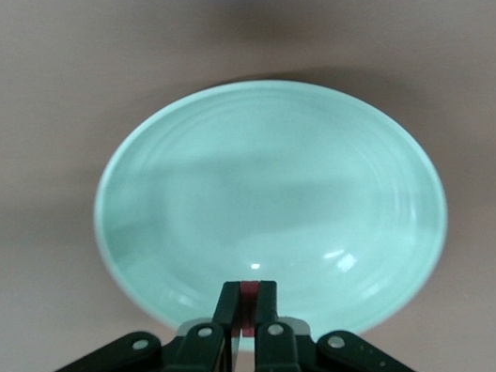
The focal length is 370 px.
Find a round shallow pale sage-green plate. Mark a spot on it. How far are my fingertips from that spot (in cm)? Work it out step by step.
Where the fingertips would meet: pixel (248, 302), depth: about 16.4 cm
Round shallow pale sage-green plate: pixel (288, 183), depth: about 21.7 cm
Forward = object depth - fingertip depth = 21.7 - 16.4 = 5.3 cm
Right of the fingertips: about 2.1 cm
Down from the fingertips: about -5.1 cm
Distance = sqrt(forward^2 + right^2 + down^2) = sqrt(5.3^2 + 2.1^2 + (-5.1)^2) = 7.6 cm
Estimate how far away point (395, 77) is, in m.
0.19
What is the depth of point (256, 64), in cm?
18.6
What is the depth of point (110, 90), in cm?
19.2
